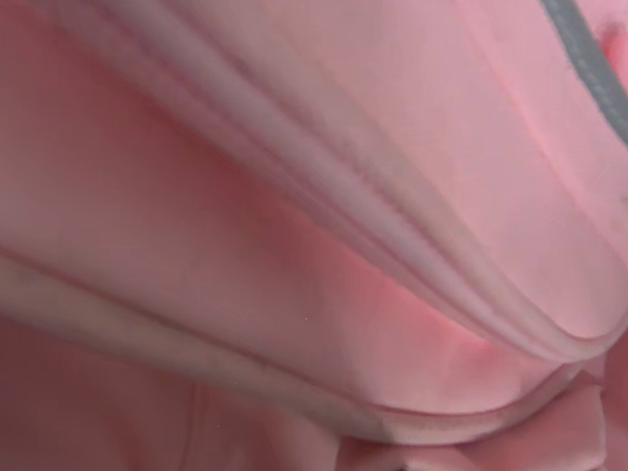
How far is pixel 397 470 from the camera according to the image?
0.093 m

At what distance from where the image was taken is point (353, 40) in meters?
0.058

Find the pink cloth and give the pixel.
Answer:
(134, 193)

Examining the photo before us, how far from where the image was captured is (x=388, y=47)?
0.060 m

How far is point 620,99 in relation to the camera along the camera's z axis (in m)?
0.094
